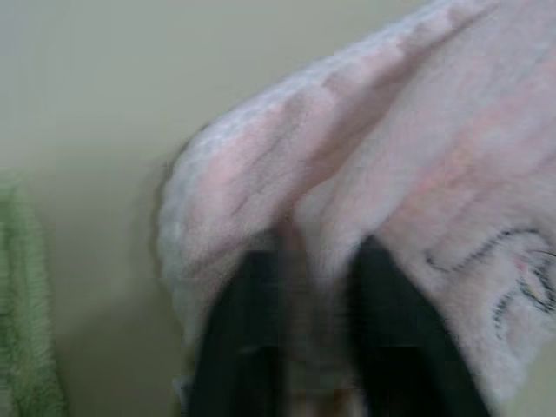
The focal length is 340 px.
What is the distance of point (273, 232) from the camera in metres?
0.10

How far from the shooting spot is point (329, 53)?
0.13 metres

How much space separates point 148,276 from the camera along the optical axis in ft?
0.33

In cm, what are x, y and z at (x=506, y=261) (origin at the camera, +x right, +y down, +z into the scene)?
(6.8, 1.6, 10.1)

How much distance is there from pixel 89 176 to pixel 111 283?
1.50 inches

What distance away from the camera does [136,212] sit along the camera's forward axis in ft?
0.35

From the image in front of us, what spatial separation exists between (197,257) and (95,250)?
0.109 feet

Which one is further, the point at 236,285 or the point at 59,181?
the point at 59,181

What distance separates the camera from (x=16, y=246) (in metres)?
0.09

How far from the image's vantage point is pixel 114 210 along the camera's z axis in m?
0.11

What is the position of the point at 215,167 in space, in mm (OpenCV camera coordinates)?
(-20, -13, 107)

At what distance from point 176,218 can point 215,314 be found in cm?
4.2

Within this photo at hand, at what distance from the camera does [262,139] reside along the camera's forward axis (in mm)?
112

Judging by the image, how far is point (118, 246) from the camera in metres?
0.10

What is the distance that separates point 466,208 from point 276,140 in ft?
0.21

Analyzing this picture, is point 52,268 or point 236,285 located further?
point 52,268

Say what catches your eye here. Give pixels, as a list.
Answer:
- towel [365,155]
